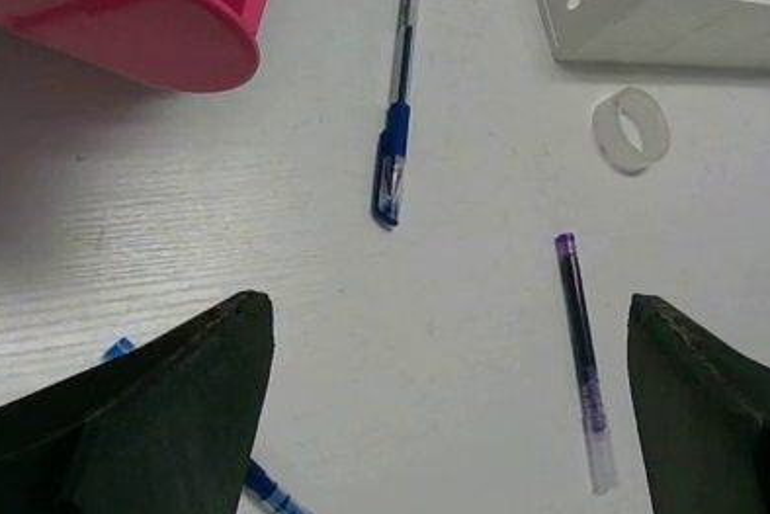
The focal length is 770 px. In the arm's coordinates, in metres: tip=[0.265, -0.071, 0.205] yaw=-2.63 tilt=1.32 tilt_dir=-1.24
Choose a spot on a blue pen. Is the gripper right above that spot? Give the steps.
Blue pen: pixel (391, 153)
Spot straight below the gripper: (169, 419)
Gap right in the image ≈ 0.085 m
Gap up in the image ≈ 0.137 m
Image right, in the arm's axes = (cos(yaw), sin(yaw)) = (cos(-2.63), sin(-2.63)) = (-0.872, -0.490)
Image up, in the arm's axes = (-sin(yaw), cos(yaw)) = (0.490, -0.872)
Move = gap right × image right + gap up × image up = 0.085 × (-0.872, -0.490) + 0.137 × (0.490, -0.872) = (-0.007, -0.161) m
Goal = tip + move = (0.265, -0.071) + (-0.007, -0.161) = (0.258, -0.232) m
Distance to move = √((-0.007)² + (-0.161)²) = 0.161 m
Lined up (within 0.02 m)? 0.161 ≥ 0.02, so no
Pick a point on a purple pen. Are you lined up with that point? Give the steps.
Purple pen: pixel (569, 264)
Spot straight below the gripper: (169, 419)
Gap right in the image ≈ 0.204 m
Gap up in the image ≈ 0.103 m
Image right, in the arm's axes = (cos(yaw), sin(yaw)) = (cos(-2.63), sin(-2.63)) = (-0.872, -0.490)
Image up, in the arm's axes = (-sin(yaw), cos(yaw)) = (0.490, -0.872)
Move = gap right × image right + gap up × image up = 0.204 × (-0.872, -0.490) + 0.103 × (0.490, -0.872) = (-0.127, -0.190) m
Goal = tip + move = (0.265, -0.071) + (-0.127, -0.190) = (0.138, -0.261) m
Distance to move = √((-0.127)² + (-0.190)²) = 0.229 m
Lined up (within 0.02 m)? 0.229 ≥ 0.02, so no
